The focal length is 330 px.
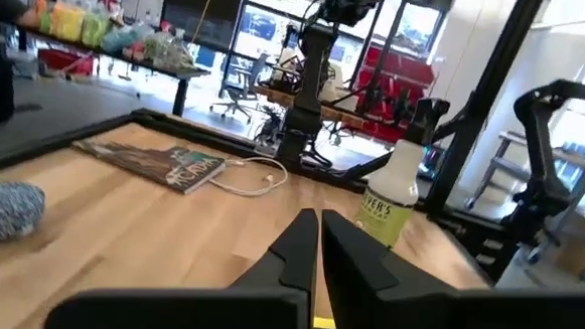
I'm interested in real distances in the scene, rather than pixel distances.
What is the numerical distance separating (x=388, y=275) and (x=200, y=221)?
0.415 meters

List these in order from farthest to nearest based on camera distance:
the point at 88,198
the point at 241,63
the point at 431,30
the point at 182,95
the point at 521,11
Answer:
the point at 241,63
the point at 431,30
the point at 182,95
the point at 521,11
the point at 88,198

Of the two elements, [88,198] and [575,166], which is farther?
[575,166]

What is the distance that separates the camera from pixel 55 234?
339mm

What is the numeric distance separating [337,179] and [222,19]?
3995 millimetres

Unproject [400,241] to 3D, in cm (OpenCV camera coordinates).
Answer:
(19.4, 14.0, 58.6)

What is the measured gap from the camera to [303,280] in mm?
62

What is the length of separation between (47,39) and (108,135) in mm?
2194

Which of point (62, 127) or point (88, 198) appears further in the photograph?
point (62, 127)

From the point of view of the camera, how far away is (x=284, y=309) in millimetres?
35

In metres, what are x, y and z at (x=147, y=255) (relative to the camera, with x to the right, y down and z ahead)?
(-0.159, 0.099, 0.353)

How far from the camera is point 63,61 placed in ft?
14.013

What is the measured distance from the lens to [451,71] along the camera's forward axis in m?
3.789

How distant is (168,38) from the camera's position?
7.480 ft

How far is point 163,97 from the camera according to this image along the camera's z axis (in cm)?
446.1

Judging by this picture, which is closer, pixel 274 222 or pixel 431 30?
pixel 274 222

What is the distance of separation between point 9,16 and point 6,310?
2632mm

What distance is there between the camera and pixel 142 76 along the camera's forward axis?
469.8 cm

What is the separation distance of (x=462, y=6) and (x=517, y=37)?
3681 mm

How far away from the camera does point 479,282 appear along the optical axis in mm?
526

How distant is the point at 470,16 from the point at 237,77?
285.5 cm

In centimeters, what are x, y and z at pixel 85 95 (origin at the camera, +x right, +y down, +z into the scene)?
(-239.4, -80.1, 374.4)

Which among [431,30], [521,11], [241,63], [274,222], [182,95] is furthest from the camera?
[241,63]
